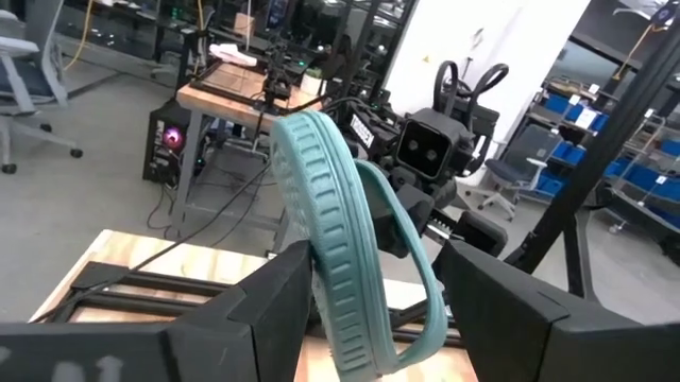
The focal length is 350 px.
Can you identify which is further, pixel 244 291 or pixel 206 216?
pixel 206 216

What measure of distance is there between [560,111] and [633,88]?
4550 millimetres

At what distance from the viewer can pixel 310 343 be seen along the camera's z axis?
60.4cm

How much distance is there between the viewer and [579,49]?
15.349ft

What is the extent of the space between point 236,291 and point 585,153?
654mm

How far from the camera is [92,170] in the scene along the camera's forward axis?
7.235 feet

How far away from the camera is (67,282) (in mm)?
523

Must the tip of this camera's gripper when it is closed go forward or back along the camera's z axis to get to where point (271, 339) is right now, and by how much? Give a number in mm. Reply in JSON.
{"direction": "back", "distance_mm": 43}

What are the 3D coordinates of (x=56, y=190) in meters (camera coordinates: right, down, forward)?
(-1.630, -0.023, 1.936)

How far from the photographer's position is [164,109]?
2.228m

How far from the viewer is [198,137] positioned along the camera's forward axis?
65.26 inches

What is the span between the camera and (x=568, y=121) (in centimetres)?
431.1

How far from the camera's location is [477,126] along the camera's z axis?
0.348 metres

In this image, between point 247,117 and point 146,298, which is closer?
point 146,298

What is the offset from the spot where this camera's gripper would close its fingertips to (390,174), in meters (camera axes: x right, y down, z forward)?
(0.030, -0.036, 0.184)

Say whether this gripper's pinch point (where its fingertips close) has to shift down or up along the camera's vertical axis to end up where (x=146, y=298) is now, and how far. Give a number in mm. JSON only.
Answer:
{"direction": "down", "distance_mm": 149}

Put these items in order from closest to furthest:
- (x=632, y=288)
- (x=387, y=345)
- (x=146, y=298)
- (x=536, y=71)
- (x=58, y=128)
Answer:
(x=387, y=345) < (x=146, y=298) < (x=58, y=128) < (x=632, y=288) < (x=536, y=71)

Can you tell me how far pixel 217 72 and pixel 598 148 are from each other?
1946 mm

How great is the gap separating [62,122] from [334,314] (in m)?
3.291

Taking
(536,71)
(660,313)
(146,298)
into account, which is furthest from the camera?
(536,71)

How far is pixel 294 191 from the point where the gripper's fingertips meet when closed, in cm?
3.2

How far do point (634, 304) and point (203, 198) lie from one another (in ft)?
12.330

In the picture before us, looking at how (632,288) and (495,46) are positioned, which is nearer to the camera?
(632,288)

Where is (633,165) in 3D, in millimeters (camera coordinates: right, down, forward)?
(3968, -404, 4656)

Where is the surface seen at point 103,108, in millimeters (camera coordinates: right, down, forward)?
(-2123, -759, 3015)

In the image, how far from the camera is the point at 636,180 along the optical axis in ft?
15.320

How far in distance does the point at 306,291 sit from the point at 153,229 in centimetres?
213.4
